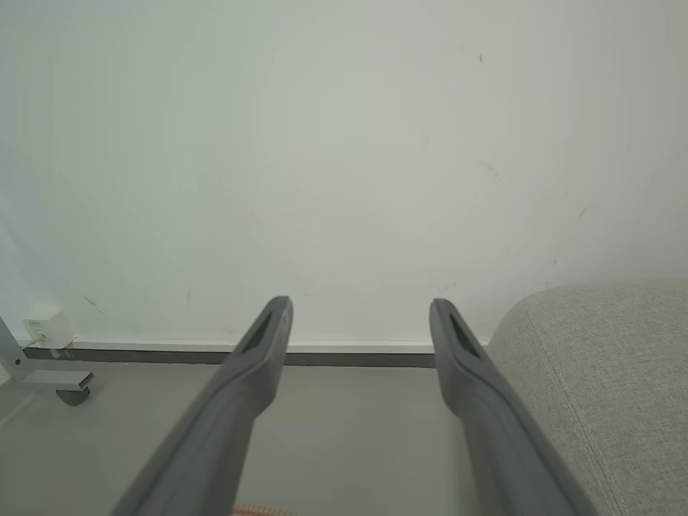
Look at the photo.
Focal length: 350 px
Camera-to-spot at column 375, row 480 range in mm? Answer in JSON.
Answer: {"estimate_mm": 549}
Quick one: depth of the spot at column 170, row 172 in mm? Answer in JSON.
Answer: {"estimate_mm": 679}
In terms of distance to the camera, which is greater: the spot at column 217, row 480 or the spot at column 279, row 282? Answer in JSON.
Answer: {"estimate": "spot at column 279, row 282"}
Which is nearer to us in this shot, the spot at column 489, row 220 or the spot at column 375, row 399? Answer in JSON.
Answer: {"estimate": "spot at column 489, row 220"}
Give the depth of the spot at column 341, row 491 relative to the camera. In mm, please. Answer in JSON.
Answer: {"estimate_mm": 542}
